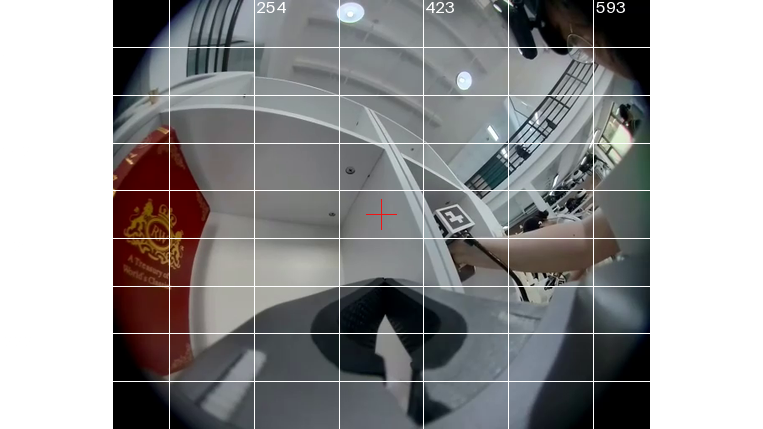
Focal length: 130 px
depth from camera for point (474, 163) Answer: About 3.27 m.
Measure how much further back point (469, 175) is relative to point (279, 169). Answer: About 3.24 m.
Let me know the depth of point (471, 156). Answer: I'd say 3.32 m.
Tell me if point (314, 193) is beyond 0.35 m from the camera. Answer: no
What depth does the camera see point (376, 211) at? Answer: That's 0.18 m.
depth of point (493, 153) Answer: The depth is 2.79 m.
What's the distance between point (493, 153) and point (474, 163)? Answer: Straight line: 0.68 m.
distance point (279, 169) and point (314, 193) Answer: Roughly 0.07 m in a straight line.
